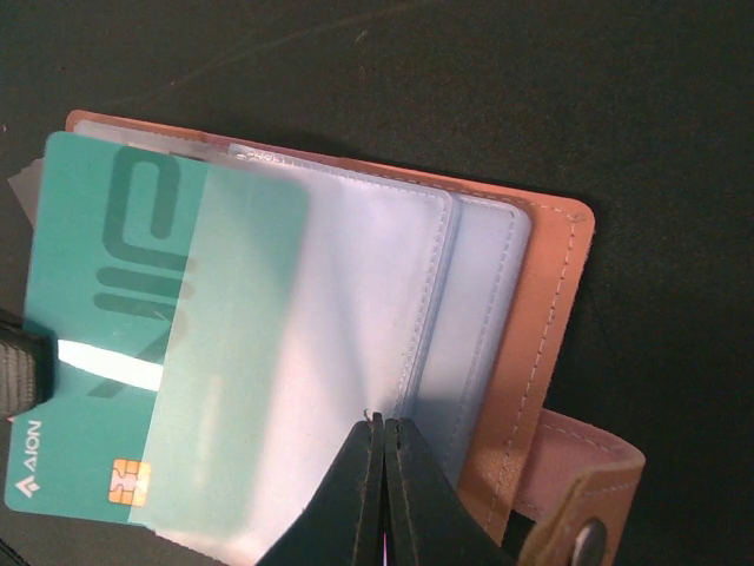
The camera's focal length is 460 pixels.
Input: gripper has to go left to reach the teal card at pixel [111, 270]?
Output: yes
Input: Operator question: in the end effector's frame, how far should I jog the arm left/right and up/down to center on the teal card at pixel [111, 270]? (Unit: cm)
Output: 5.8 centimeters to the left / 3.2 centimeters up.
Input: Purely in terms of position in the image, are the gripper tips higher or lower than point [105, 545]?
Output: Higher.
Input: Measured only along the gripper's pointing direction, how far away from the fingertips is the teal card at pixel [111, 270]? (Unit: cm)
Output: About 1.6 centimeters.
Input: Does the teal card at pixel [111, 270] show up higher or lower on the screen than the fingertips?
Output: Higher.
